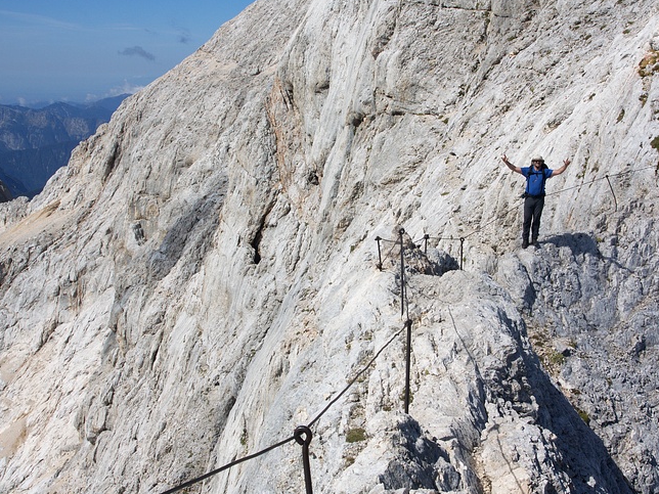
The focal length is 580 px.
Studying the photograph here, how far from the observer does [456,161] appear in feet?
57.0

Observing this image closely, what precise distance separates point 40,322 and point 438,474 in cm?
4590

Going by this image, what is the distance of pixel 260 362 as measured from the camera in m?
18.3

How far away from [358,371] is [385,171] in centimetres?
1312

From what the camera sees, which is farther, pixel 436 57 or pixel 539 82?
pixel 436 57

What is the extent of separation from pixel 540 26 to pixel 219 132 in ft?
88.2

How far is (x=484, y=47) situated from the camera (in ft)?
67.3

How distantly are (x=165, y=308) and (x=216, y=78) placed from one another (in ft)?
71.0

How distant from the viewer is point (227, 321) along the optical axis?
92.4 feet

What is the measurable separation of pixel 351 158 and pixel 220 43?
34.7m

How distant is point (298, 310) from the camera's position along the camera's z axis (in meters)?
17.0

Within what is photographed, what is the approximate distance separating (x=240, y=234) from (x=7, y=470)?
21.7m

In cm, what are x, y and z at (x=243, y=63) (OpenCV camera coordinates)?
(-701, -1489, 4773)

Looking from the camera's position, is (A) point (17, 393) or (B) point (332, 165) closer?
(B) point (332, 165)

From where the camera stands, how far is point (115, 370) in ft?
115

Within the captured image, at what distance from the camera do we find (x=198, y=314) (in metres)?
31.4

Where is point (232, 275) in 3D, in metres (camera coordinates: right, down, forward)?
(-4.80, 1.42, 29.36)

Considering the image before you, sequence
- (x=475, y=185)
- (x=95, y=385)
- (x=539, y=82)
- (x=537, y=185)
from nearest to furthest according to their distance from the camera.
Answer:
1. (x=537, y=185)
2. (x=475, y=185)
3. (x=539, y=82)
4. (x=95, y=385)

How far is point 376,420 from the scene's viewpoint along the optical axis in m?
7.11

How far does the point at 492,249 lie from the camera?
12.2 m

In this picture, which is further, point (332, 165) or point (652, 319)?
point (332, 165)

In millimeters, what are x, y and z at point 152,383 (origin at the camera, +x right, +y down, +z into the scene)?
(-9240, 7133, 31227)

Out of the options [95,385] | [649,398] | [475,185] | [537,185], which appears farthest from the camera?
[95,385]
